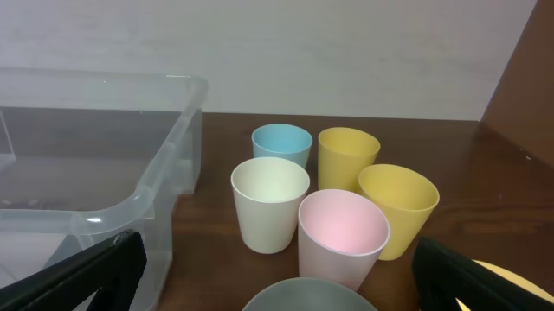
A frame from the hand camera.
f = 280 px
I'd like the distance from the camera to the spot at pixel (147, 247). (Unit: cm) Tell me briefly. The distance from the camera to the spot at pixel (147, 247) is 20.3 centimeters.
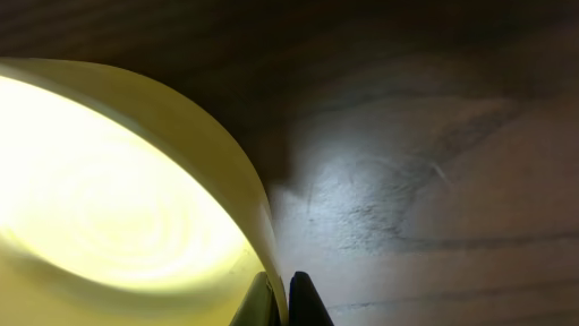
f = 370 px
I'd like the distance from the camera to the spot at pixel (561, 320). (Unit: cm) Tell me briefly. The distance from the camera to the spot at pixel (561, 320) is 13.6 centimeters.
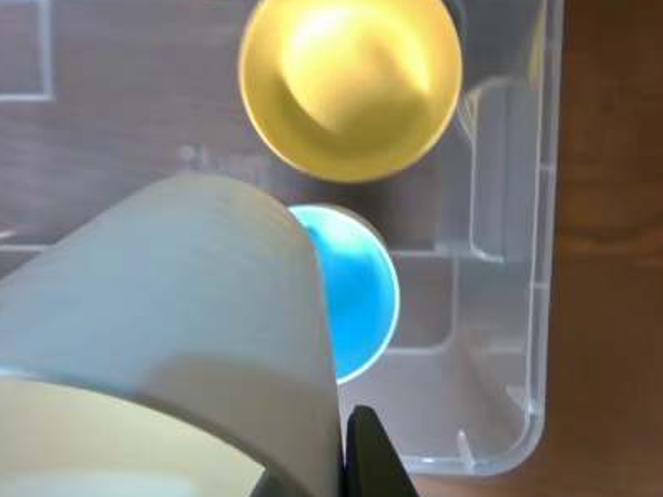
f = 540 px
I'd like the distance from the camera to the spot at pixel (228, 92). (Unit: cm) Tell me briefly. The distance from the camera to the spot at pixel (228, 92) is 36.1 centimeters.
